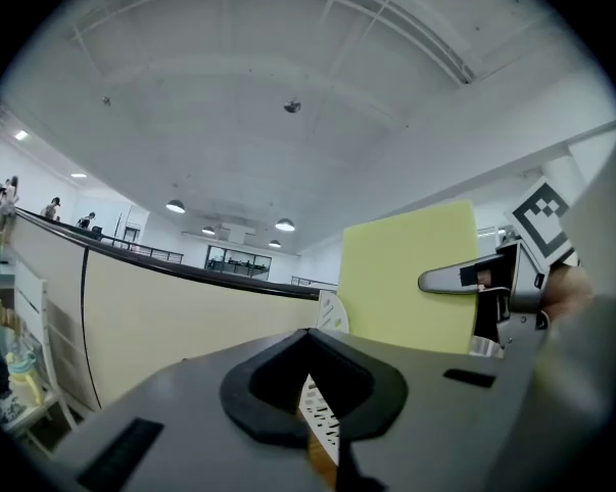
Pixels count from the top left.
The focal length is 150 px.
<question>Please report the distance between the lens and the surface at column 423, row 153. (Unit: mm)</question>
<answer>Somewhere near 1464 millimeters.</answer>
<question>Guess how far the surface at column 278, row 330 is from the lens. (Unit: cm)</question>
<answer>The camera is 42.5 centimeters from the surface at column 278, row 330.</answer>
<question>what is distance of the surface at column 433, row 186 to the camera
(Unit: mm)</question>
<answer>1333 millimeters from the camera.</answer>
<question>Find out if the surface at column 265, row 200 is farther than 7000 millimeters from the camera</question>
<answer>no</answer>
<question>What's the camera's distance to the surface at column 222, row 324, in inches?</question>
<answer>The camera is 14.8 inches from the surface at column 222, row 324.</answer>
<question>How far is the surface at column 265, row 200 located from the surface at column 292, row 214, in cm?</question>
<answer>Just about 103.2 centimeters.</answer>
